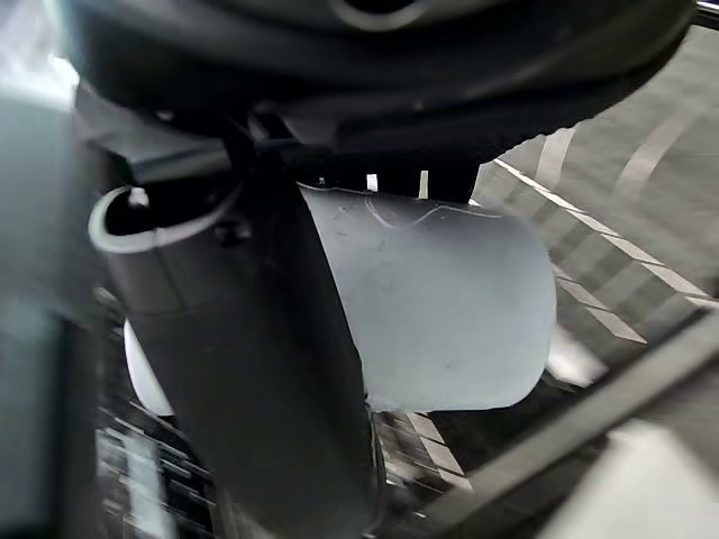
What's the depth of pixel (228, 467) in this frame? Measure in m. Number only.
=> 0.062
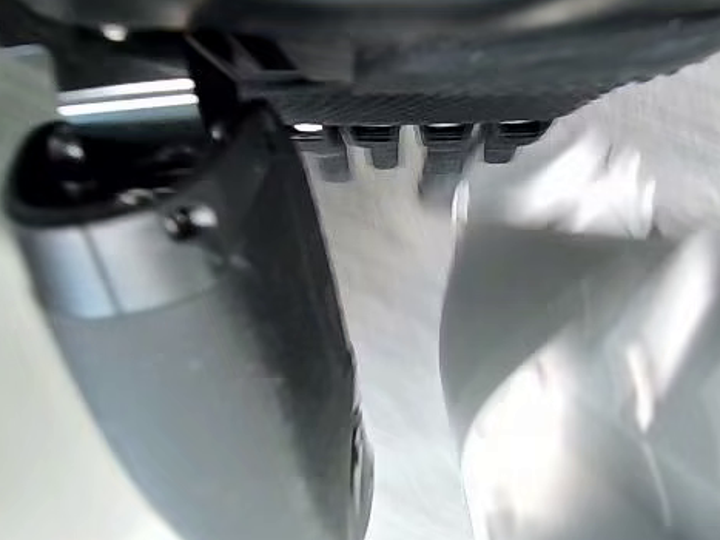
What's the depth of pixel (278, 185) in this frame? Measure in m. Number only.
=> 0.063
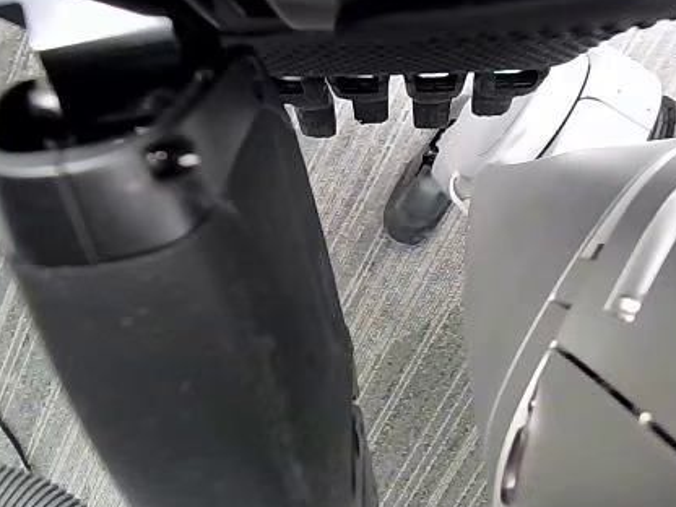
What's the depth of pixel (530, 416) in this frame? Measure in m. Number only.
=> 0.124
